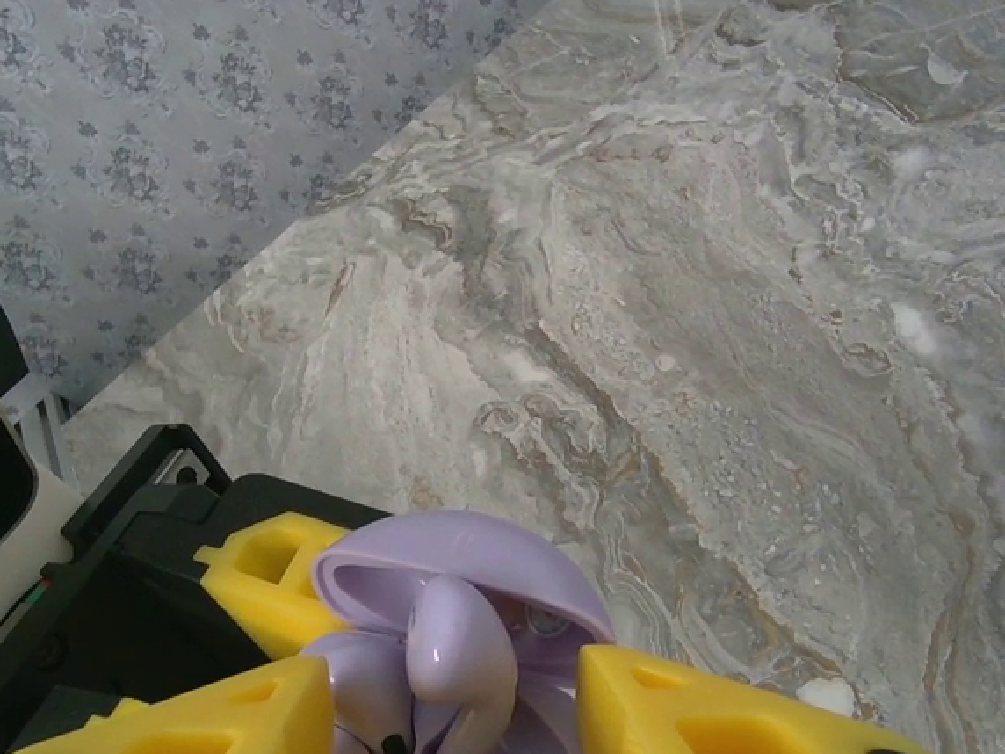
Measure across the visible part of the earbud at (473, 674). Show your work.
True size ≈ 1.5 cm
Endpoints: (409, 686), (516, 667)
Apparent size = √((516 − 409)² + (686 − 667)²) = 109 px
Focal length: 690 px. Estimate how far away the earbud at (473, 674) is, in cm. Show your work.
Depth = focal length × true size / apparent size = 690 × 1.5 / 109 = 9.5 cm
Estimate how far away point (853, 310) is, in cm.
34.0
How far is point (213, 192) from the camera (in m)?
0.602
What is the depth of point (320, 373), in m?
0.485
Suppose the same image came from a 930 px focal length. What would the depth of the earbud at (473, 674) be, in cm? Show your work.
Depth = focal length × true size / apparent size = 930 × 1.5 / 109 = 12.8 cm
